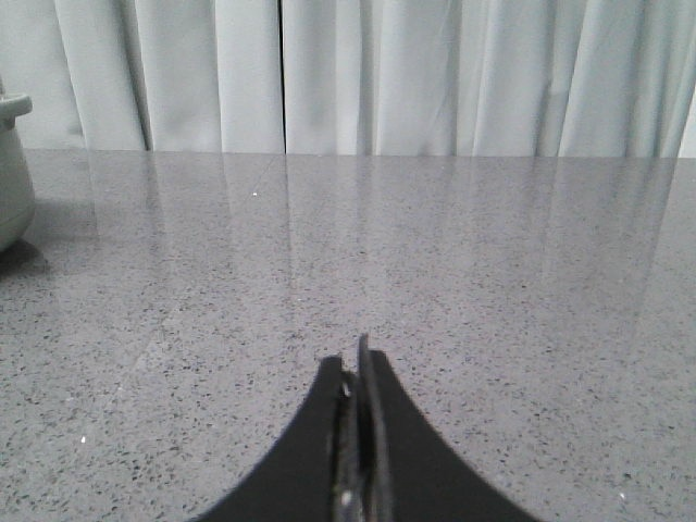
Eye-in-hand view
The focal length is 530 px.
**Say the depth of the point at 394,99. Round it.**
29 inches

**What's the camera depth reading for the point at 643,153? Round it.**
30 inches

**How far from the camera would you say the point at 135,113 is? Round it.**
30 inches

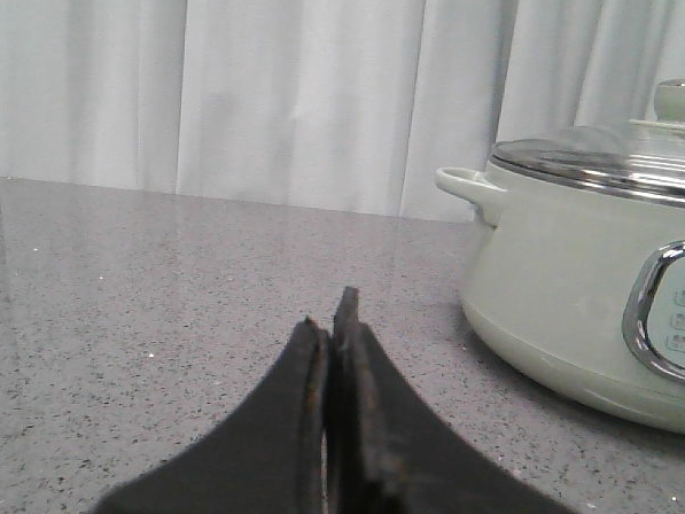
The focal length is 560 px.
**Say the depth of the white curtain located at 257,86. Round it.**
29 inches

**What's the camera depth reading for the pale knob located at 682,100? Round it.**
14 inches

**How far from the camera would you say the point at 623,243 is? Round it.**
11 inches

